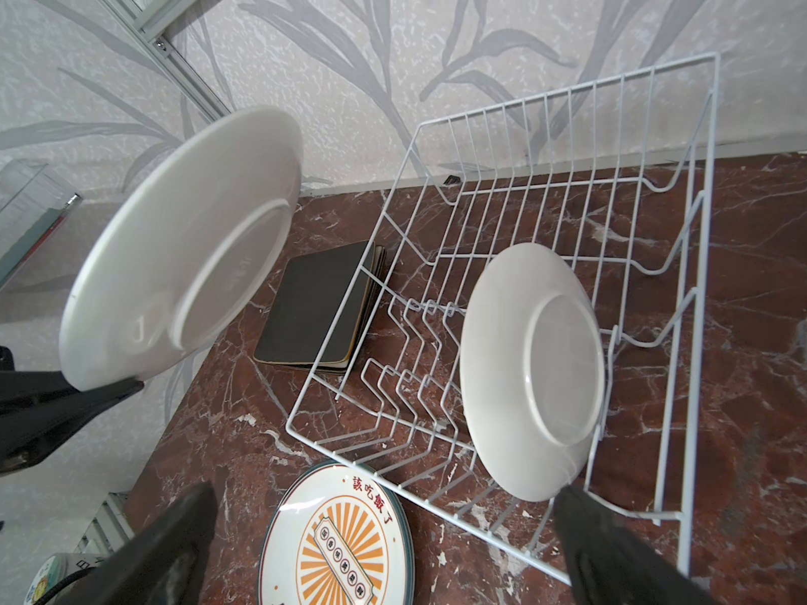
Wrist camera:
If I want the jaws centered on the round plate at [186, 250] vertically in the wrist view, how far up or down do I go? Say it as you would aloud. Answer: up by four centimetres
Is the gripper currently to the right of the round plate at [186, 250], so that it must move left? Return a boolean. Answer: true
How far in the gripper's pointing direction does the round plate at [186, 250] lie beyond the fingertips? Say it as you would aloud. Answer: ten centimetres
